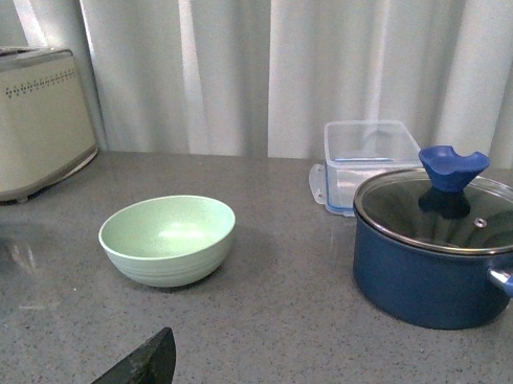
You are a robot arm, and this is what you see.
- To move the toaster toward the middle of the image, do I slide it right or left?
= right
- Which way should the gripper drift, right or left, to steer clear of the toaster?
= right
